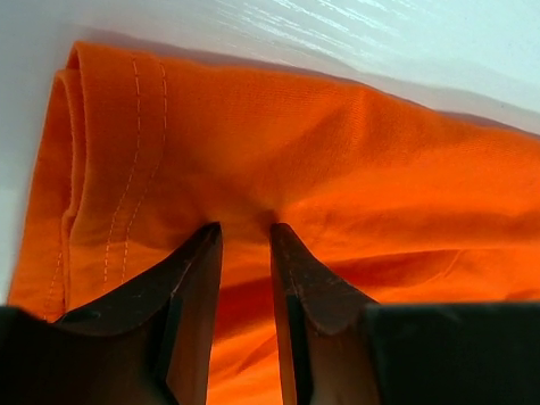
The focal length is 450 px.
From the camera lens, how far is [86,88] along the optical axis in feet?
0.317

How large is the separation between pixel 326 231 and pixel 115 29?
99 mm

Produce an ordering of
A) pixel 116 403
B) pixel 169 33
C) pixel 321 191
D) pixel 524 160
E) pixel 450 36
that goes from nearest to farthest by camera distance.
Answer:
pixel 116 403 → pixel 169 33 → pixel 450 36 → pixel 321 191 → pixel 524 160

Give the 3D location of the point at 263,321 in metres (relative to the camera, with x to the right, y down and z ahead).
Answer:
(-0.003, 0.045, 0.172)

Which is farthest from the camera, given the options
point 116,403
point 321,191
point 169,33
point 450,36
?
point 321,191

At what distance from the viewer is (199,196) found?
13.1cm

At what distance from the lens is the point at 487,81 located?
13.1 centimetres

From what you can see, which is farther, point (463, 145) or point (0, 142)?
point (463, 145)

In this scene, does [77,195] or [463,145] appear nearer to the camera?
[77,195]

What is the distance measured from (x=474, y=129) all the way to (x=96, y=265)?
127mm

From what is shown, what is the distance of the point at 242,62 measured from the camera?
0.106 m

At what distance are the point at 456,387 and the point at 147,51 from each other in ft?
0.298

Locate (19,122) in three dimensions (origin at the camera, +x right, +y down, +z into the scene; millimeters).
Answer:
(-59, -19, 102)

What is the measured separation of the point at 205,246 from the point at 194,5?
62 millimetres

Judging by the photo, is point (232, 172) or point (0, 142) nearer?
point (0, 142)

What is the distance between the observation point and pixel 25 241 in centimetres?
13.0

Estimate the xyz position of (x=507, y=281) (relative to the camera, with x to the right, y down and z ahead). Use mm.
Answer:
(114, 38, 217)

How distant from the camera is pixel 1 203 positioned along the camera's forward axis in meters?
0.118

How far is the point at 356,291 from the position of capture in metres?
0.088

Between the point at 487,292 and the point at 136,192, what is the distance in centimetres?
17.4

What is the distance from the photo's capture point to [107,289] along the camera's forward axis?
0.465 ft

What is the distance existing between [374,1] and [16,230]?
0.116 metres

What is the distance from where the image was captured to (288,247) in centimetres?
11.7
